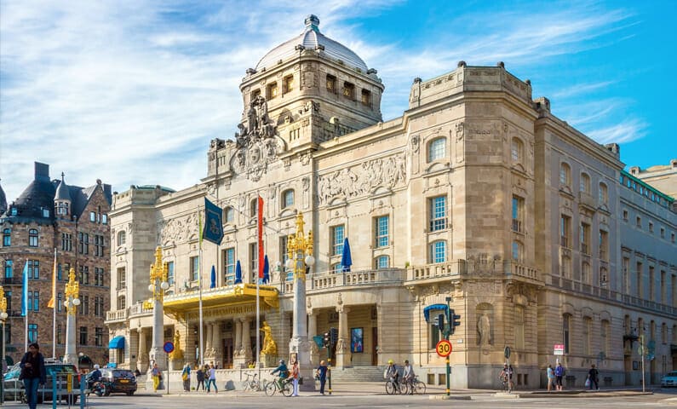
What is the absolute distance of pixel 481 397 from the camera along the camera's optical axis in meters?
39.4

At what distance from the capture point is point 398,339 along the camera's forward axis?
54.9 metres

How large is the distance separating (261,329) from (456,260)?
18.5 meters

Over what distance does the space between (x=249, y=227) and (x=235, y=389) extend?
2448 cm

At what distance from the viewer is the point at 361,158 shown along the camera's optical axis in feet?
206

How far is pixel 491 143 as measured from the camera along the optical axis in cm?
5375

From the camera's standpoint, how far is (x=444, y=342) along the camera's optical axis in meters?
35.1

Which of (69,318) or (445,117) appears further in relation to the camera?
(69,318)

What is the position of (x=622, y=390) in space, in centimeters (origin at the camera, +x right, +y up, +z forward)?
(1684, -1105, 5088)

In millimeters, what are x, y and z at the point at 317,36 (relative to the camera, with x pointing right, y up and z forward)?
(-1891, 14941, 76125)

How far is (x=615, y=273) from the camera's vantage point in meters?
66.7

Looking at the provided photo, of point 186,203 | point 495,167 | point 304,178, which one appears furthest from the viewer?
point 186,203

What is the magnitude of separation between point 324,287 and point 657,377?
30930mm

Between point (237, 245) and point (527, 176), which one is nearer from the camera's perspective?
point (527, 176)

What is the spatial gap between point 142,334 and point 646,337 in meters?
43.8

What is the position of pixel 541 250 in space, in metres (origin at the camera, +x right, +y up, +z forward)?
(13.50, -3.09, 57.09)

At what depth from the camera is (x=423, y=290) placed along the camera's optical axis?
178 ft

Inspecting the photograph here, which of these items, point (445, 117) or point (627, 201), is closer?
point (445, 117)

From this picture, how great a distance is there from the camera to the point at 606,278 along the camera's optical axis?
214ft

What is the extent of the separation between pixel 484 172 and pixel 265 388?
67.5 feet

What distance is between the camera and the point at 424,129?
185ft

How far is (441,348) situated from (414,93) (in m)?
26.2

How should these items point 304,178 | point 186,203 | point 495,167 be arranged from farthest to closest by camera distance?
1. point 186,203
2. point 304,178
3. point 495,167
